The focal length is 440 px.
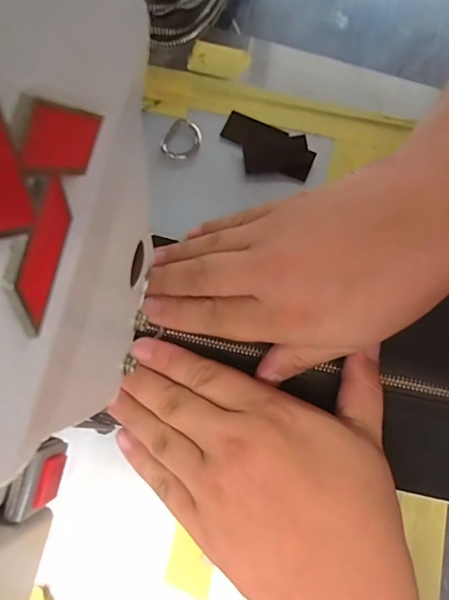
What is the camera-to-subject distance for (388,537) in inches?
7.49

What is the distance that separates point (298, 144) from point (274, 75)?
0.056 meters

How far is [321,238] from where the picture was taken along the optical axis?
20.7 cm

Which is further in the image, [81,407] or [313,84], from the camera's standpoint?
[313,84]

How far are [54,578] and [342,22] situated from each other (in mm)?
402

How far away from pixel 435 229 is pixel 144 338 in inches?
6.17

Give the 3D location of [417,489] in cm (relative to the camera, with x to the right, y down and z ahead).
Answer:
(10.5, 10.3, 24.0)

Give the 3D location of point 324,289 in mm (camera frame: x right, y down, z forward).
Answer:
(46, -5, 204)

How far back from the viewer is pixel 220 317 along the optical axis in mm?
230

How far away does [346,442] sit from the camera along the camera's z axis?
8.31 inches

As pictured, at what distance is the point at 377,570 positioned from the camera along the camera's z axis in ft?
0.582

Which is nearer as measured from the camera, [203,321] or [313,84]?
[203,321]

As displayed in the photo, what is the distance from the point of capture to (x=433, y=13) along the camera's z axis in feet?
1.059

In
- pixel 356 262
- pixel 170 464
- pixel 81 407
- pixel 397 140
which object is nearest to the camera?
pixel 81 407

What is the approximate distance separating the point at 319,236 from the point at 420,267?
0.046 meters

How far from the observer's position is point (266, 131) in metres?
0.298

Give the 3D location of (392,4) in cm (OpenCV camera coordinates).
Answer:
(12.2, -21.5, 33.0)

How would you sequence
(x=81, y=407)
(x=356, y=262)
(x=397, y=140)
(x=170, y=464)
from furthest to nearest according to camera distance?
(x=397, y=140)
(x=170, y=464)
(x=356, y=262)
(x=81, y=407)

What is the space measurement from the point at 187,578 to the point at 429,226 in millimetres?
217

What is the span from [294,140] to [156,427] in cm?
20.0

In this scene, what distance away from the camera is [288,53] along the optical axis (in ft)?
1.023

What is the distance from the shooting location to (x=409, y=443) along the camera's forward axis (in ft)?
0.813

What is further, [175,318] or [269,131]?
[269,131]
